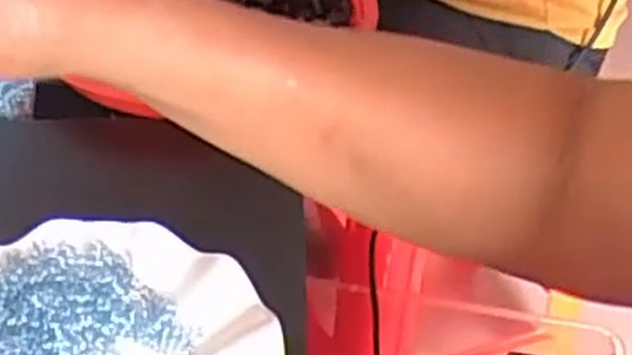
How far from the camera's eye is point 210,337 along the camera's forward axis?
41.3 cm

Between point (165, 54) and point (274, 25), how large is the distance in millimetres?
52

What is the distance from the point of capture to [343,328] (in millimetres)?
1219

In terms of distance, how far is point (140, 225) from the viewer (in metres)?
0.453

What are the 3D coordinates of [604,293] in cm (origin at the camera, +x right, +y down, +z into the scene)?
(11.4, 4.7, 38.4)

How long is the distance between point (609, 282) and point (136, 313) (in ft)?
0.667

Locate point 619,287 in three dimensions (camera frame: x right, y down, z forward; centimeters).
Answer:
(11.9, 4.4, 38.0)

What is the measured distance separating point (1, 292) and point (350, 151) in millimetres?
174

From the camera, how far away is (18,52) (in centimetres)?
31.7

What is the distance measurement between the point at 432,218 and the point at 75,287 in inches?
6.60

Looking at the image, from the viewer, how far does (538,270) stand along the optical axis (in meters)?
0.393

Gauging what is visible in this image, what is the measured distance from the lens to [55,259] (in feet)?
1.421

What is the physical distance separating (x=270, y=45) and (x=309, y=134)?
0.037 m

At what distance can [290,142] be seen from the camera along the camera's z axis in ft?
1.199

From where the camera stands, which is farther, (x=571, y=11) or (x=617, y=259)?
(x=571, y=11)

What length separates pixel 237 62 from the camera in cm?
34.7

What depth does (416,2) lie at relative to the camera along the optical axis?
91.0cm

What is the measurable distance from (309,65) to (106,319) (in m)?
0.153

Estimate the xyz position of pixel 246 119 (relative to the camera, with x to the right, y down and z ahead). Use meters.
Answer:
(-0.027, -0.022, 0.357)
